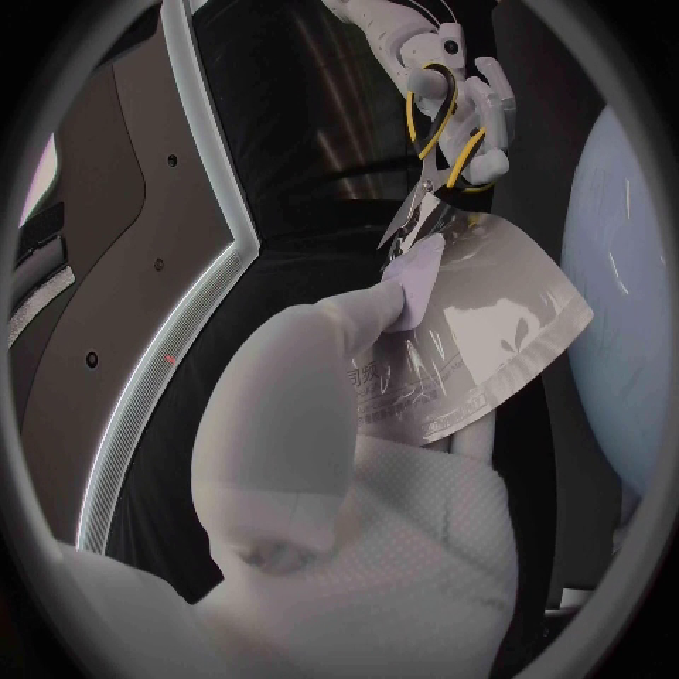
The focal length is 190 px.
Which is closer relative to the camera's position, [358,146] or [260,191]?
[358,146]

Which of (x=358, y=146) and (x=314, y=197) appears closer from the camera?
(x=358, y=146)

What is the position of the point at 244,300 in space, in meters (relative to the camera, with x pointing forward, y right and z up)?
(1.237, -0.679, 0.221)

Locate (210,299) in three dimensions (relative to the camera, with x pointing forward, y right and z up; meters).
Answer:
(1.200, -0.955, 0.238)

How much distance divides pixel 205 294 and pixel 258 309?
462 millimetres

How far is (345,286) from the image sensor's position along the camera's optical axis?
1037mm

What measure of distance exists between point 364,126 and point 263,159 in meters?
0.727

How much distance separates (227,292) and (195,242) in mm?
386

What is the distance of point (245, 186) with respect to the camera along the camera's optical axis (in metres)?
1.248

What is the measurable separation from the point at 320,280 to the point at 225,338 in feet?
2.170

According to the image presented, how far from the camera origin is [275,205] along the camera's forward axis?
1.318m

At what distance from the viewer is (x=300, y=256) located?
4.435 feet

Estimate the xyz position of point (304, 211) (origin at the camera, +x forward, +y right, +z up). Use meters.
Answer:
(1.293, -0.266, 0.765)

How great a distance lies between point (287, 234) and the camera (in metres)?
1.482

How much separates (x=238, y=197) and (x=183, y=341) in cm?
99.0

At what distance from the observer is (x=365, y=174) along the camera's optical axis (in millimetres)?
1003

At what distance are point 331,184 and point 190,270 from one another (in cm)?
107.5

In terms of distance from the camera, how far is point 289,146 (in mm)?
971

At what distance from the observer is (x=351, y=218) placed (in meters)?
1.244

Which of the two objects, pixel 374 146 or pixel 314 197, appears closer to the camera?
pixel 374 146

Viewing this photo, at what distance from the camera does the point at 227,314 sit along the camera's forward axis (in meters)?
1.201
